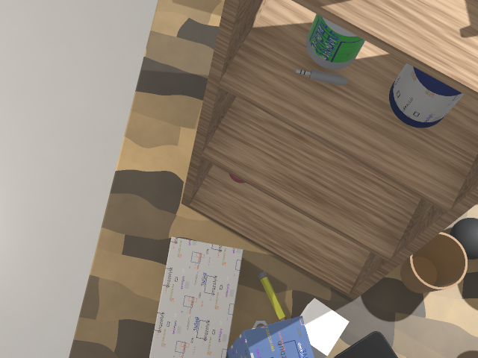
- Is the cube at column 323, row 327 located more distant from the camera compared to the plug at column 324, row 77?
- yes
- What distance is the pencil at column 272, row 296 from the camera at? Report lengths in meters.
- 1.26 meters
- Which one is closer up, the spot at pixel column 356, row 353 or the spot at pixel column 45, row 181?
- the spot at pixel column 356, row 353
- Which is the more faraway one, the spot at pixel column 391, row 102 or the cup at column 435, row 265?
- the cup at column 435, row 265
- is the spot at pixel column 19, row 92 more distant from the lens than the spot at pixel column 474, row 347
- yes
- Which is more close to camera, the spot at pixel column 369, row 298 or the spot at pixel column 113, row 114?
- the spot at pixel column 369, row 298
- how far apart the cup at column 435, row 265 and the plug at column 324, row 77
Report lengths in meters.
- 0.50 meters
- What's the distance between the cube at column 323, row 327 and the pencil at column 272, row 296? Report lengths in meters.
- 0.09 meters
